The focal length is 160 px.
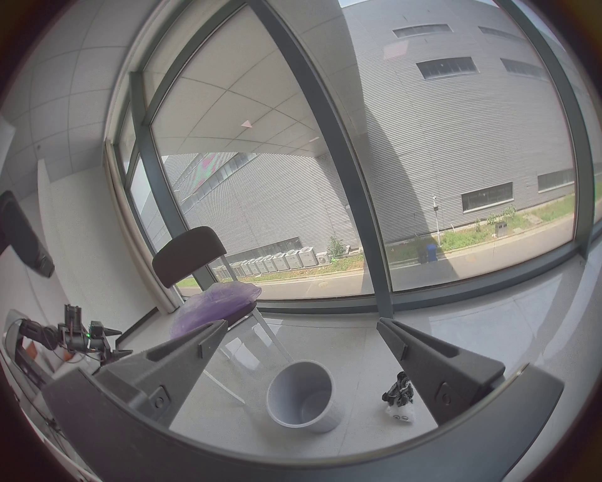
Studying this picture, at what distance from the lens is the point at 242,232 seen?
1.038 metres

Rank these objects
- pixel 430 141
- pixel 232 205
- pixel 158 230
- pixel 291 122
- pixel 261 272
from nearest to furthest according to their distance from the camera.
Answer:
pixel 430 141 < pixel 291 122 < pixel 232 205 < pixel 261 272 < pixel 158 230

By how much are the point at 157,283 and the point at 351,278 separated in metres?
2.563

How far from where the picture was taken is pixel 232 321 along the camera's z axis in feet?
1.727

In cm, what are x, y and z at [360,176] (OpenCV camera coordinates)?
(20.8, -22.5, 52.2)

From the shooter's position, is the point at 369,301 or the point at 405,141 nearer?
the point at 405,141

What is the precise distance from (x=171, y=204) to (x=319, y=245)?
4.487ft

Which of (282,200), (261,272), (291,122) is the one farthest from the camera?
(261,272)

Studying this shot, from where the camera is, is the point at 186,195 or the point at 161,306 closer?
the point at 186,195

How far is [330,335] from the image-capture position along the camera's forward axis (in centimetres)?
79.9

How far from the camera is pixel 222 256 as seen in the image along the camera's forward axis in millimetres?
857

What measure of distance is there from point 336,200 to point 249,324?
0.639 meters

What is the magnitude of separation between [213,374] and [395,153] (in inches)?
59.18

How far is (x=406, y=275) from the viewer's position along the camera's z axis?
721mm

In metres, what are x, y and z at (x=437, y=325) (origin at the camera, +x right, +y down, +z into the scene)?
(0.621, 0.382, 0.546)

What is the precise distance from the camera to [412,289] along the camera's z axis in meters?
0.738

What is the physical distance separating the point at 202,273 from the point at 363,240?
4.766 ft

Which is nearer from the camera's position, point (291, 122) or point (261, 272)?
point (291, 122)

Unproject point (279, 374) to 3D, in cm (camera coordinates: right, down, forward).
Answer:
(-7.3, 45.8, 46.3)

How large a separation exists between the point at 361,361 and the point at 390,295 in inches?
12.55

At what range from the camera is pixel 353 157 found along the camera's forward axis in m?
0.501

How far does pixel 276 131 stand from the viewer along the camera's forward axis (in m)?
0.669

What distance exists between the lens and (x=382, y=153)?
1.799 feet
